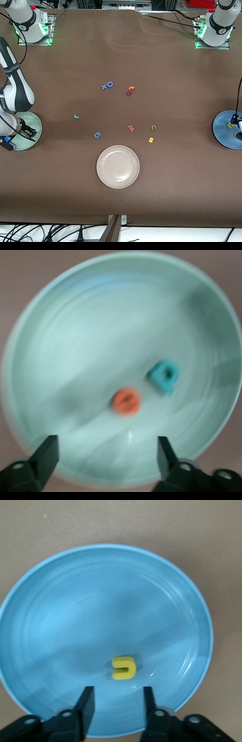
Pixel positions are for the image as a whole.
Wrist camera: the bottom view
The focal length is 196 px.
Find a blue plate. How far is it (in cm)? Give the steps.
Position in the image: (43, 626)
Edge pixels: (5, 599), (203, 678)
Size in the image = √((203 - 5)² + (678 - 599)²) = 213 px
Physical size ≈ 19.3 cm
Depth = focal length · physical size / size in the image = 196 · 19.3 / 213 = 17.8 cm
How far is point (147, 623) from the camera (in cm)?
19.2
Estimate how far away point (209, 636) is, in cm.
18.4
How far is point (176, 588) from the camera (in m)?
0.173
